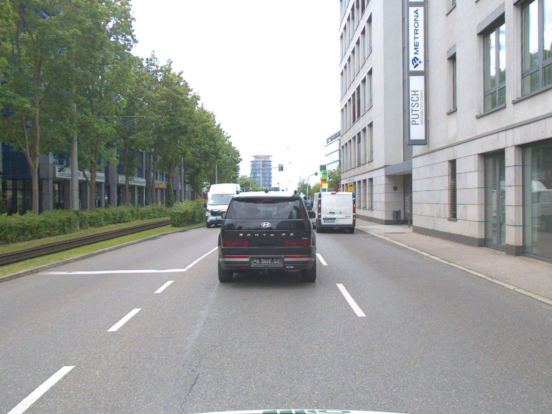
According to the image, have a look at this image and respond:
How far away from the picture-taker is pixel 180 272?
1291 cm

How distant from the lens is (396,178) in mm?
32545

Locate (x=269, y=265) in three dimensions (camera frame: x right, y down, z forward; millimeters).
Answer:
(-105, 955, 9568)

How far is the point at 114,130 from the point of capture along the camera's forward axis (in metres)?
39.6

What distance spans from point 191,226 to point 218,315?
2875 centimetres

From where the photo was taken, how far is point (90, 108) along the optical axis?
32770 millimetres

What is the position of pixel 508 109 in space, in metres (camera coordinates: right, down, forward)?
(6.29, -2.52, 15.04)

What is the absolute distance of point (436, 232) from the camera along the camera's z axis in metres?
22.0

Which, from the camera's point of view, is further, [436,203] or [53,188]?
[53,188]

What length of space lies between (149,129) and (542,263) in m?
35.4

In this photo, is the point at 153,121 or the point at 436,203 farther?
the point at 153,121

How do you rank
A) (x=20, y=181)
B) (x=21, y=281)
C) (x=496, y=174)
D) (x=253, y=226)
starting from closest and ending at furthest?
(x=253, y=226), (x=21, y=281), (x=496, y=174), (x=20, y=181)

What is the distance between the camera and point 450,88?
2032cm

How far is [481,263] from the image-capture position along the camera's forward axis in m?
13.2

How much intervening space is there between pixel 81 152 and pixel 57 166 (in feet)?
28.8

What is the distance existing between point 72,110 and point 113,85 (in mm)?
9361

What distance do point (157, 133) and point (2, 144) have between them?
2043cm

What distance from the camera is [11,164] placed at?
35.4m

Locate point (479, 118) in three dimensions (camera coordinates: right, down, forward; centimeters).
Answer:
(630, -261, 1723)

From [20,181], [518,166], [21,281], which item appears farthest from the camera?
[20,181]

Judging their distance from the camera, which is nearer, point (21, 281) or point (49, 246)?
point (21, 281)

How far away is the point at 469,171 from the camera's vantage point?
18209mm

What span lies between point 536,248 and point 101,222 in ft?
81.8
